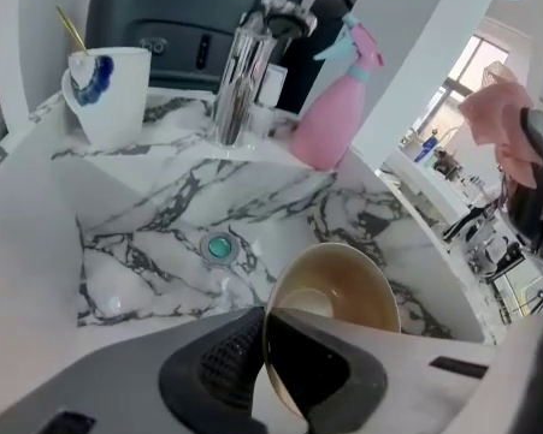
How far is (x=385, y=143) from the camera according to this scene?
17.42 inches

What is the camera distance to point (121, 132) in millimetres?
137

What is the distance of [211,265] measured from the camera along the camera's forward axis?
24.2 centimetres

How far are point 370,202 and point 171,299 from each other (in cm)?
30.3

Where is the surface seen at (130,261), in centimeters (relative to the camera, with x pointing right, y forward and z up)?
(-18.4, 19.8, -5.8)

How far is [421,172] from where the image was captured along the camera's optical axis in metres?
0.57

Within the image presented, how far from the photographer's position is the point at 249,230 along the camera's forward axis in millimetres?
308

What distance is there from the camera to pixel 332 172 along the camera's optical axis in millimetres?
291

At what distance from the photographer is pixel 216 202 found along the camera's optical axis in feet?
0.81

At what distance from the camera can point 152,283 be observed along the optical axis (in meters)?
0.20

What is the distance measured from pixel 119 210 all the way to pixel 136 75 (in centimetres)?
15.7

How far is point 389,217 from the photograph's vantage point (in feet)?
0.76

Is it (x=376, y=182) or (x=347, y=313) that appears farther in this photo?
(x=376, y=182)

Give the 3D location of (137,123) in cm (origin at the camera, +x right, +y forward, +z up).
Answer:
(-13.7, 15.0, 9.8)

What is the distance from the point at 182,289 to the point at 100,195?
15.0 centimetres

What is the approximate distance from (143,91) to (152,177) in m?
0.09

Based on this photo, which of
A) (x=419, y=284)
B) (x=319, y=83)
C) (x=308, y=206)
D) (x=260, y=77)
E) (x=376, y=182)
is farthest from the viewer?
(x=319, y=83)

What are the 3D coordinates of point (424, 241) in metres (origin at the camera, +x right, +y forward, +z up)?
(0.191, 0.189, -0.029)

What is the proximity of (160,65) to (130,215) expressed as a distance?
1.176 feet

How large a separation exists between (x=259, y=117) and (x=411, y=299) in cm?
30.9

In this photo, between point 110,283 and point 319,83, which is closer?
point 110,283

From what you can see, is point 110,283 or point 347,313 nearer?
point 347,313

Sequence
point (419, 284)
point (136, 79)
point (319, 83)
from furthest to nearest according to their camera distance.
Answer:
point (319, 83), point (419, 284), point (136, 79)
